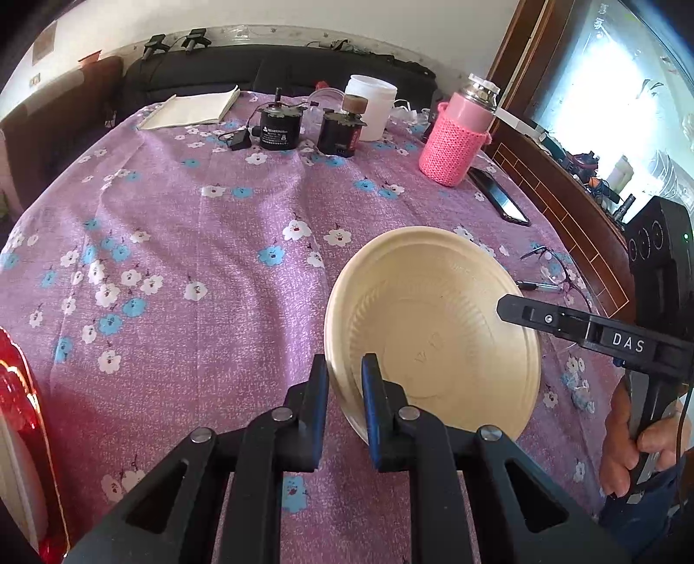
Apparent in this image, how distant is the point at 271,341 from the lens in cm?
17.0

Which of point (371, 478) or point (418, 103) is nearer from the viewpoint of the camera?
point (371, 478)

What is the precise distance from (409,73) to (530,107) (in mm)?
702

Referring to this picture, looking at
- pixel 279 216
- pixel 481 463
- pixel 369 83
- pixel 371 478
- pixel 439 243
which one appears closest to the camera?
pixel 481 463

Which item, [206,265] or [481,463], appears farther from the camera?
[206,265]

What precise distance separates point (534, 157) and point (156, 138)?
1297 millimetres

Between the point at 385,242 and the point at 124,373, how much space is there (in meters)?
0.191

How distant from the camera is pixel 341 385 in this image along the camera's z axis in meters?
0.109

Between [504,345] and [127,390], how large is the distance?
10.18 inches

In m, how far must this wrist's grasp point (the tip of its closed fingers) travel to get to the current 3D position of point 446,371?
0.080

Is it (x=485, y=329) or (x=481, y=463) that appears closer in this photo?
(x=481, y=463)

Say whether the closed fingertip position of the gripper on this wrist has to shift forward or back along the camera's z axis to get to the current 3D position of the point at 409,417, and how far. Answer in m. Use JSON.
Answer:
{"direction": "back", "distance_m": 0.055}

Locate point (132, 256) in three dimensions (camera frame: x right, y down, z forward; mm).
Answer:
(-186, -31, 175)

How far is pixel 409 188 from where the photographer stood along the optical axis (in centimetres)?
32.7

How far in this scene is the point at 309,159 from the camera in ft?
1.048

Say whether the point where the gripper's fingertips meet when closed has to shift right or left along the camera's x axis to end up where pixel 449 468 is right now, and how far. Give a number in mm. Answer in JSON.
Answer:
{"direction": "right", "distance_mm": 27}

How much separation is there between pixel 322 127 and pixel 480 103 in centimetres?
22.9

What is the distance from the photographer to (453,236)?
16.5cm

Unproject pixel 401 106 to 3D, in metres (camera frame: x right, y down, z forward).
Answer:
(0.302, -0.997, 1.155)

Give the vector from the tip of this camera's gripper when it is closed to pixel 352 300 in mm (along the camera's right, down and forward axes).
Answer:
(4, -30, 10)

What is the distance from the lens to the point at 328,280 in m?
0.209

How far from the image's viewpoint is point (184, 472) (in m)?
0.051

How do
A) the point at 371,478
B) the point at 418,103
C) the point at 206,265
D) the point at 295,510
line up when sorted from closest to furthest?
the point at 295,510
the point at 371,478
the point at 206,265
the point at 418,103

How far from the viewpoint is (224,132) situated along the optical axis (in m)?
0.333

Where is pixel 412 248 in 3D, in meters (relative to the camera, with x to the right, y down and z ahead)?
(0.043, -0.027, 0.165)

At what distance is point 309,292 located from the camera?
0.181 meters

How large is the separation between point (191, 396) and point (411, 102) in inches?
62.11
